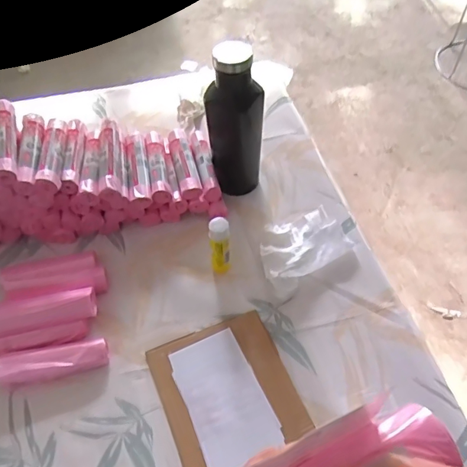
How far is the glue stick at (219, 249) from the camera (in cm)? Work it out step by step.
Endpoints: (219, 216), (219, 274)
Real size ≈ 7.2 cm
Size in pixels = 274 - 216 = 58 px
Focal length ≈ 460 px
Distance = focal length · real size / size in pixels = 460 · 7.2 / 58 = 57.1 cm
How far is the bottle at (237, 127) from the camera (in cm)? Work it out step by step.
Endpoints: (233, 40), (233, 195)
Real size ≈ 21.1 cm
Size in pixels = 195 - 40 = 155 px
Distance = focal length · real size / size in pixels = 460 · 21.1 / 155 = 62.6 cm
